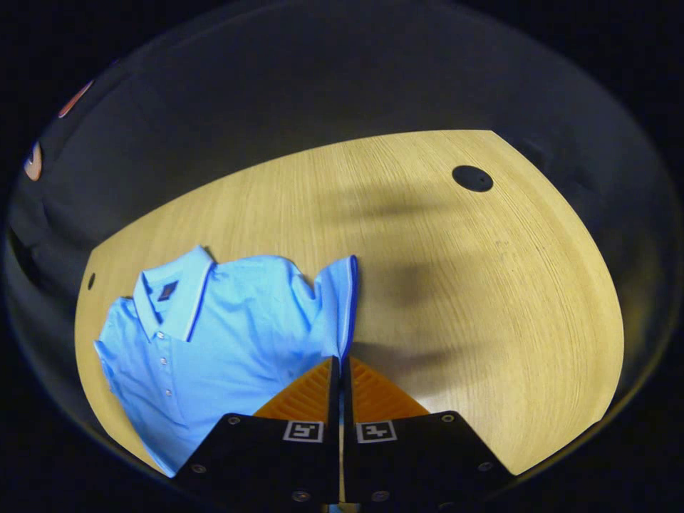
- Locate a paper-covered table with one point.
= Not visible.
- Using depth, how far is the wooden table at x=487, y=284 from the spot at pixel x=218, y=163? Use millimeters. Leave out the unit.
= 381
